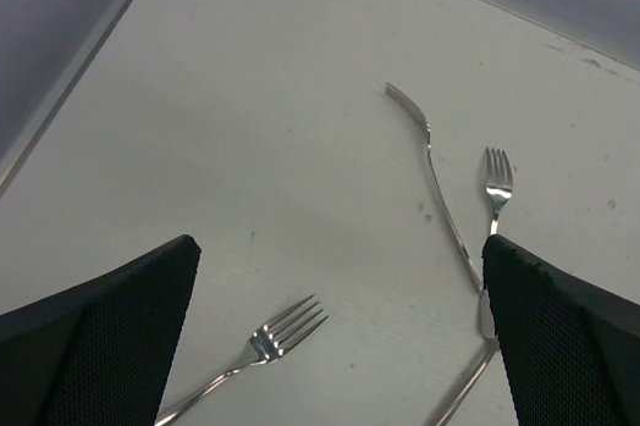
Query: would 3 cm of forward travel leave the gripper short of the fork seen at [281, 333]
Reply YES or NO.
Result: YES
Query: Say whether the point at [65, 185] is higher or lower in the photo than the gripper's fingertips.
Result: higher
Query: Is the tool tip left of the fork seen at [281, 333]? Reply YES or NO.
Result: NO
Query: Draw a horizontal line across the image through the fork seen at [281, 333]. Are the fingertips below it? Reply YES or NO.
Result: NO
